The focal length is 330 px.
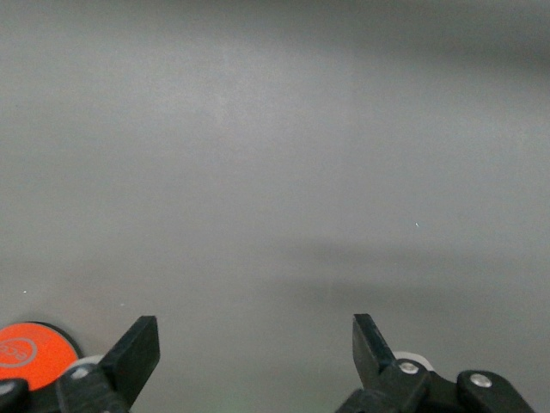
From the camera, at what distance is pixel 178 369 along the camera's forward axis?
0.633 m

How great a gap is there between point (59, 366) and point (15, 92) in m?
0.476

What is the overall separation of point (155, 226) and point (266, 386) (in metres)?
0.367

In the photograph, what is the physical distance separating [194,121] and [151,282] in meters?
0.299

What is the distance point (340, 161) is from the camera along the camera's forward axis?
1.837 feet

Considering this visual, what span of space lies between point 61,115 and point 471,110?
68.6cm

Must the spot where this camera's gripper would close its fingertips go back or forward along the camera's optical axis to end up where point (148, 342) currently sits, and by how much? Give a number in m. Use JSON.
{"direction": "back", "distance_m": 0.024}

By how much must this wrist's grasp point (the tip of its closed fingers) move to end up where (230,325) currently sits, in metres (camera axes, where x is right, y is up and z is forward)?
(-0.076, -0.151, 0.450)

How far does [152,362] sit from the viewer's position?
0.468ft

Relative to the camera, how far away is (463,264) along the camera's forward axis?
582mm

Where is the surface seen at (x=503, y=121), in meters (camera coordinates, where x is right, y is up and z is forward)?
(0.370, 0.145, 0.542)

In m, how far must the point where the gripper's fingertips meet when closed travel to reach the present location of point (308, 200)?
0.420

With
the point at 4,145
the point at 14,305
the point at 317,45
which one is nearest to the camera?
the point at 317,45

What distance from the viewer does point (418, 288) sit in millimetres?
591

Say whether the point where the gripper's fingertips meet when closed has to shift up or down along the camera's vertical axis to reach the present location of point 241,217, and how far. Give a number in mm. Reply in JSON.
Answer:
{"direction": "up", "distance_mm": 50}

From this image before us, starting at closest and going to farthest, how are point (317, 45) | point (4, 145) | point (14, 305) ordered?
point (317, 45) < point (4, 145) < point (14, 305)

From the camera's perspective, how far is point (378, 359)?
0.115 meters

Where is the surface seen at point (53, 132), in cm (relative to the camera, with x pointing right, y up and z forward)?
(-38.5, 13.3, 56.7)

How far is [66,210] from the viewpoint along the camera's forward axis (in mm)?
589

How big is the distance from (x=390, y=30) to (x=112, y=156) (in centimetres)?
50.5

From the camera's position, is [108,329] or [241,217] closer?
[241,217]

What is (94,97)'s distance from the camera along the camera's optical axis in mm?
556

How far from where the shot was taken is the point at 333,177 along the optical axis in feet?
1.853

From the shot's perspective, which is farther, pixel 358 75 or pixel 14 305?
pixel 14 305

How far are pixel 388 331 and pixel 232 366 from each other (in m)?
0.297

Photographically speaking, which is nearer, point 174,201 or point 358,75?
point 358,75

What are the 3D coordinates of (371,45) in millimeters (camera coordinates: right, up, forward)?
(150, 264, 529)
